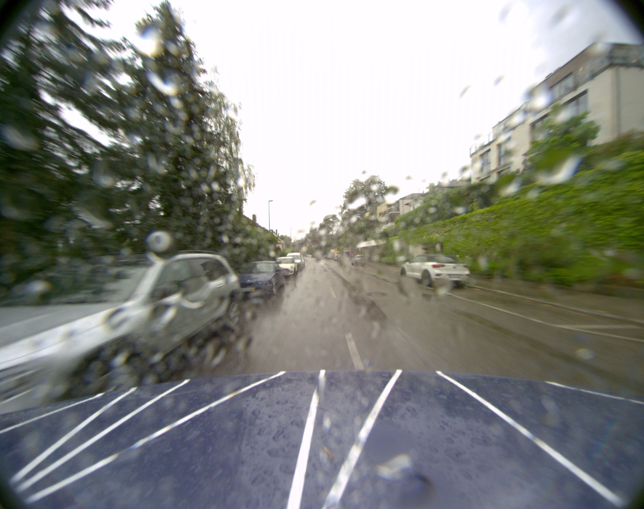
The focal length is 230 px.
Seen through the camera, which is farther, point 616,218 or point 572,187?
point 572,187

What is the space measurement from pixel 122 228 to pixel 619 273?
1560 centimetres

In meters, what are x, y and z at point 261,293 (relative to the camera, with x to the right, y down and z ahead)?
(-2.20, 1.29, 8.10)

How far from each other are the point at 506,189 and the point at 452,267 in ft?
23.8

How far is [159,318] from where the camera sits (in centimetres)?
269

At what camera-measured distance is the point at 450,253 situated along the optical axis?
18321 mm

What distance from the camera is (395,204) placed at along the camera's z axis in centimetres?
5975

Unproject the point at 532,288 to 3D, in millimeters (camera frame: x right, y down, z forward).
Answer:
(8653, 1291, 9375)

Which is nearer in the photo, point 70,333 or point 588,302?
point 70,333

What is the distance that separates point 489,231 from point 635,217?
651 centimetres

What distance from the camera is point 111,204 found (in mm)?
5754

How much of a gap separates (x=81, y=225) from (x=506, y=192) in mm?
18457

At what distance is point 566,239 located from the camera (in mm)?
9652

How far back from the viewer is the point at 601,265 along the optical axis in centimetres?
849

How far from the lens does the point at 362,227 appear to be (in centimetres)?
6670

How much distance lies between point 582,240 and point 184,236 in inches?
664

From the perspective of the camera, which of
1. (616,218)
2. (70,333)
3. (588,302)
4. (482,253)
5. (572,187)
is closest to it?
(70,333)

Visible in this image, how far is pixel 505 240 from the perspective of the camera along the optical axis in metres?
13.0

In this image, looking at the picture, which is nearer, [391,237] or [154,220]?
[154,220]

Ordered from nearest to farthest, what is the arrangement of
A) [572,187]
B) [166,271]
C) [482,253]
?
[166,271] < [572,187] < [482,253]

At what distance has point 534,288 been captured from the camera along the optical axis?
9.25 metres

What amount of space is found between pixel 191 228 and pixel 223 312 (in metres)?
8.75

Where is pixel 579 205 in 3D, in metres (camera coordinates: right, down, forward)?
(10.34, -2.09, 9.13)
